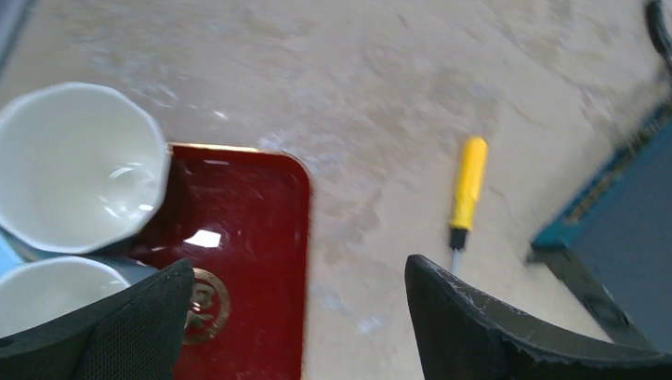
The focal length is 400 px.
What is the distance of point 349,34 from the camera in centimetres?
35.3

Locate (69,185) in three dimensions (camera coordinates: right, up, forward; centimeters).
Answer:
(-15.9, 0.3, 23.1)

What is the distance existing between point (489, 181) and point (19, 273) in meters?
0.34

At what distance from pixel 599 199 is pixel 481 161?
101 millimetres

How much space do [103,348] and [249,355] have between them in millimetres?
235

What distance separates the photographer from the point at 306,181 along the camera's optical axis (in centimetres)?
31.1

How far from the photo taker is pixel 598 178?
377mm

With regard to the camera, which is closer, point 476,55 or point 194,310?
point 194,310

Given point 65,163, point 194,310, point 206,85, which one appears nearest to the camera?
point 65,163

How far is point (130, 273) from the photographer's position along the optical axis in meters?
0.20

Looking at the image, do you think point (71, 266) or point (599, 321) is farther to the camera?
point (599, 321)

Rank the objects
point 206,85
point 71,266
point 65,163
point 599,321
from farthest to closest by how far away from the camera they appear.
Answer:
point 599,321 → point 206,85 → point 65,163 → point 71,266

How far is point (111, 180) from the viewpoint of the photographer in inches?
10.86

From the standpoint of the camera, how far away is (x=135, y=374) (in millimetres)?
96

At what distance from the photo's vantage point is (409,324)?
32.9 centimetres

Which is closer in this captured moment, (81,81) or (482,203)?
(81,81)

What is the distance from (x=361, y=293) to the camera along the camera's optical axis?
32.5 centimetres

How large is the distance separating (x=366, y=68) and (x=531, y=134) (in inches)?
6.56

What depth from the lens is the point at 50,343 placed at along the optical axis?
2.75 inches

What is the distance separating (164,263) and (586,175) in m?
0.38

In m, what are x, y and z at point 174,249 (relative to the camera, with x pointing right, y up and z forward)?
(-0.123, -0.045, 0.297)

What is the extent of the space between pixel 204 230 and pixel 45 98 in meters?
0.14

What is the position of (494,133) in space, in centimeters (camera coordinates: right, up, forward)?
(14.5, 5.2, 37.0)
